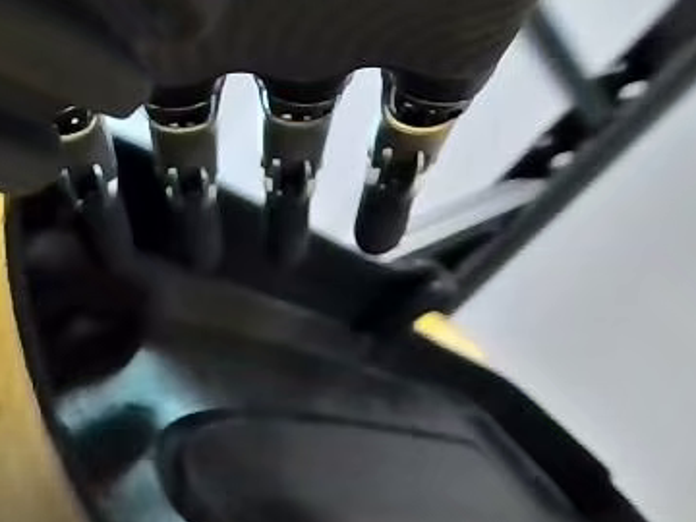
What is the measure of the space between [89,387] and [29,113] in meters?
0.080

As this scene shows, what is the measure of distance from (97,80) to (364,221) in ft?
0.291

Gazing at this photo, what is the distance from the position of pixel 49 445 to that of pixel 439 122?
92 mm

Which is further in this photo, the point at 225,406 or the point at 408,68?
the point at 225,406

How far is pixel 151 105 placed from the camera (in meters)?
0.120

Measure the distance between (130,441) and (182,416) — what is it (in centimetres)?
1.9

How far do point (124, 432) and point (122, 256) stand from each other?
51 millimetres

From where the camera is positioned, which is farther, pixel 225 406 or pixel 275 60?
pixel 225 406

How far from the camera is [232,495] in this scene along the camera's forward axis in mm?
130

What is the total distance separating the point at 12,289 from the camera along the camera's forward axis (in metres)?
0.092

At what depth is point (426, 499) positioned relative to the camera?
0.191m

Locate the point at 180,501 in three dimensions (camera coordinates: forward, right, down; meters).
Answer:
(0.119, -0.035, 0.050)

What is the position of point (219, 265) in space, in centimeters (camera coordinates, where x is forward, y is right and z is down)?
(19.4, -4.1, 0.1)

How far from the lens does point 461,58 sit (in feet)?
0.328

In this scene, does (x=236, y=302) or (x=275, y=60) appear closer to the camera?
(x=275, y=60)

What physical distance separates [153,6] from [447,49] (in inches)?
1.78

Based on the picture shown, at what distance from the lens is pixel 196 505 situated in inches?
4.76

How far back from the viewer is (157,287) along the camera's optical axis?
6.77 inches

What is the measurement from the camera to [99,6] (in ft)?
0.211

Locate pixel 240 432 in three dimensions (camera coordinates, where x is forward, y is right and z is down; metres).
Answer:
(0.151, -0.027, 0.044)

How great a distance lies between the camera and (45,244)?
0.134m
